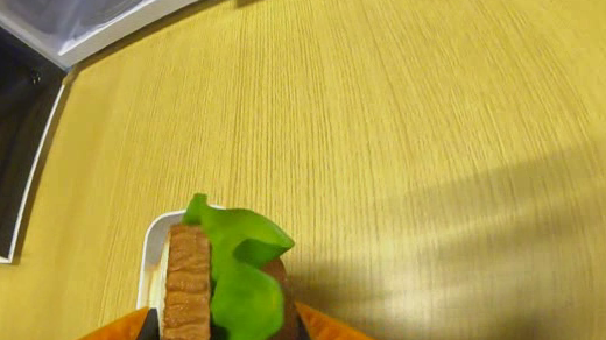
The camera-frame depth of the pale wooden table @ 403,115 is 0.25 metres.
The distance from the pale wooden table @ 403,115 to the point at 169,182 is 0.20 metres.
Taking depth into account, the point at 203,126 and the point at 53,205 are 0.22 metres apart.
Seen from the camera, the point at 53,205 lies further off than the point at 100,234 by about 0.05 metres.
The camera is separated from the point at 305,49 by 0.31 metres.
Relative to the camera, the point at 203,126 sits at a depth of 0.32 metres.
